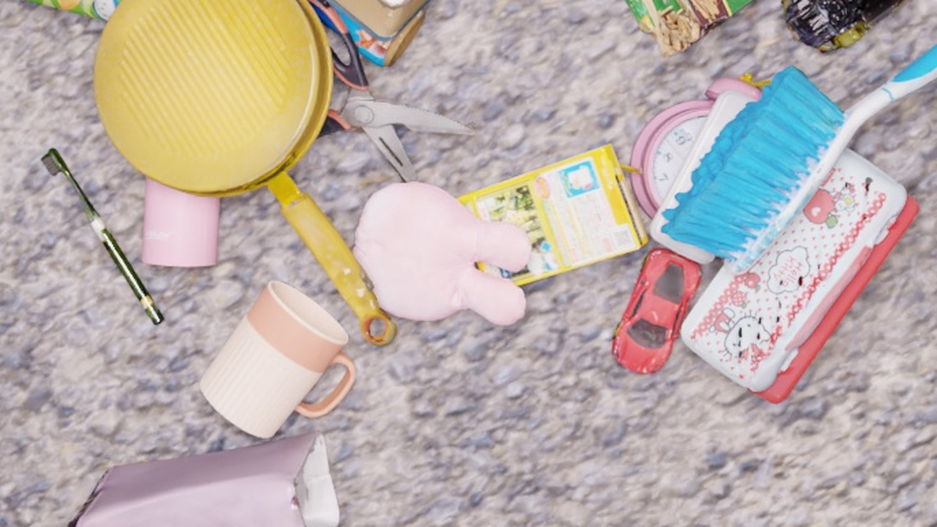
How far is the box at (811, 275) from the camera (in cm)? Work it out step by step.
Opposite edges: (872, 163), (723, 375)
Physical size ~ 20.7 cm
Size in pixels = sqrt((872 - 723)**2 + (375 - 163)**2) = 259 px
Focal length ~ 1250 px
Distance from the camera = focal length * physical size / size in pixels = 1250 * 20.7 / 259 = 99.9 cm
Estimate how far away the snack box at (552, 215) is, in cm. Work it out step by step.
Opposite edges: (460, 202), (613, 148)
Physical size ~ 13.5 cm
Size in pixels = sqrt((613 - 460)**2 + (202 - 148)**2) = 162 px
Distance from the camera = focal length * physical size / size in pixels = 1250 * 13.5 / 162 = 104.2 cm
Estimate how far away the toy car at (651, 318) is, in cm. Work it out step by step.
Opposite edges: (678, 254), (631, 371)
Physical size ~ 10.5 cm
Size in pixels = sqrt((678 - 631)**2 + (371 - 254)**2) = 126 px
Distance from the camera = focal length * physical size / size in pixels = 1250 * 10.5 / 126 = 104.2 cm
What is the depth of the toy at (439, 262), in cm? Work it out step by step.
Opposite edges: (353, 253), (531, 253)
Physical size ~ 14.8 cm
Size in pixels = 531 - 353 = 178 px
Distance from the camera = focal length * physical size / size in pixels = 1250 * 14.8 / 178 = 103.9 cm
